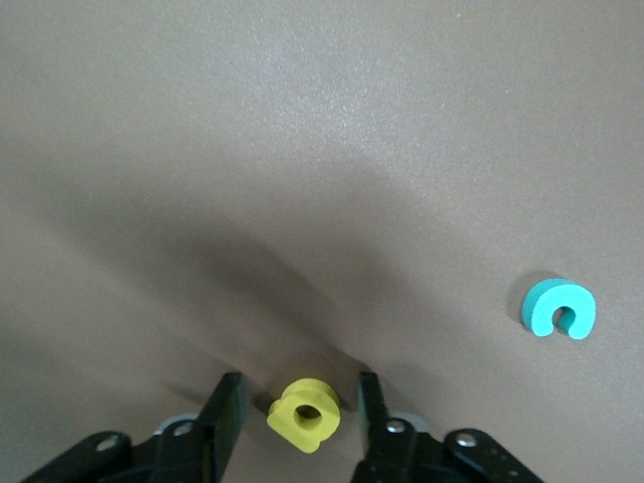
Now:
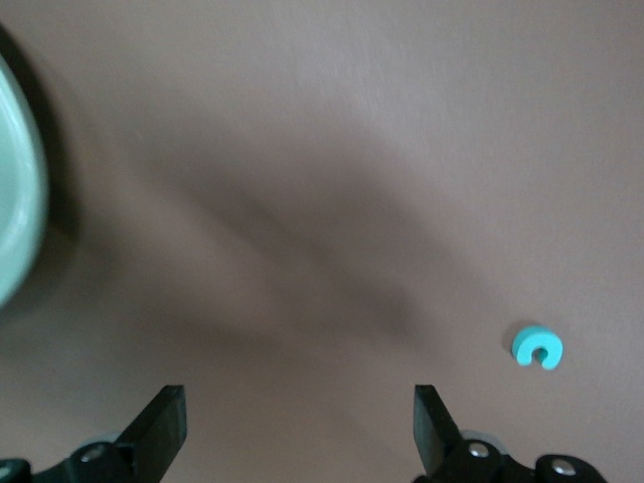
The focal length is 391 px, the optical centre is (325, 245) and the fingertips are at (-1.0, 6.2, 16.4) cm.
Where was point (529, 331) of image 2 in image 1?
[544, 285]
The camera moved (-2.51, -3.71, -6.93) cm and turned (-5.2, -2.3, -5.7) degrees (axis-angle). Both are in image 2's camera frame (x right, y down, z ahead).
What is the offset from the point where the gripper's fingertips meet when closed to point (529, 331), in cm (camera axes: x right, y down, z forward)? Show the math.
Match in image 1: (544, 285)
Lens distortion: small
With the camera's turn undone = (544, 285) rotated by (5.2, 2.3, 5.7) degrees = (560, 273)
Shift in y = 273 - 331 = -58 px
Pixels from centre = 273 - 245 = 28 px
Depth = (focal length × move down - pixels from centre × move ahead) / shift = (391 × (-3.71) - 28 × (-6.93)) / (-58) = (-1450.61 - (-194.04)) / (-58) = -1256.57 / (-58) = 21.7 cm
Right of the camera ≈ 11.5 cm
Down from the camera ≈ 4.8 cm
Offset = (right, down, depth) - fingertips = (11.5, 4.8, 21.7) - (-1.0, 6.2, 16.4) = (12.5, -1.4, 5.3) cm
Between the fingers? no
